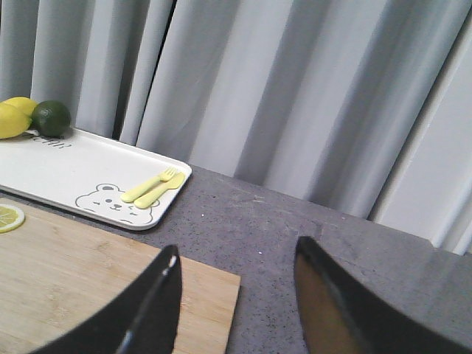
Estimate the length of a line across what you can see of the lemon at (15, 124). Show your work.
True span ≈ 4.9 cm
Opposite edges: (15, 108), (15, 136)
Apparent span = 136 - 108 = 28 px
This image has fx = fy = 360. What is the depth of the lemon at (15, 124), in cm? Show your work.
Depth = focal length · true span / apparent span = 360 · 4.9 / 28 = 63.0 cm
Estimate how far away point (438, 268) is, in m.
0.656
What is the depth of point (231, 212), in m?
0.638
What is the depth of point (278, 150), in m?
0.782
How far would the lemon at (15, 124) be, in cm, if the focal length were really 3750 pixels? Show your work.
Depth = focal length · true span / apparent span = 3750 · 4.9 / 28 = 656.2 cm
